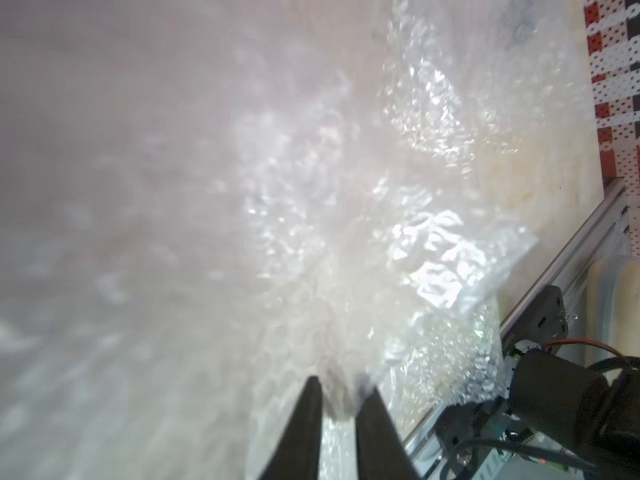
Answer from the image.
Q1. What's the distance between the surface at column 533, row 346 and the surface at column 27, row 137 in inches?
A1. 14.8 inches

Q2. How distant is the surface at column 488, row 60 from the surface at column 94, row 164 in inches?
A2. 10.1 inches

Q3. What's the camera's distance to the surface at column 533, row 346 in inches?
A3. 10.0 inches

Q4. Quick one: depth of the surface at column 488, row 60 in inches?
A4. 7.8 inches

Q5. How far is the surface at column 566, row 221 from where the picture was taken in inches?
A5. 11.2 inches

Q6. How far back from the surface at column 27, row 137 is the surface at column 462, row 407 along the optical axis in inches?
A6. 4.6 inches

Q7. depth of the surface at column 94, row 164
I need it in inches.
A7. 4.5 inches

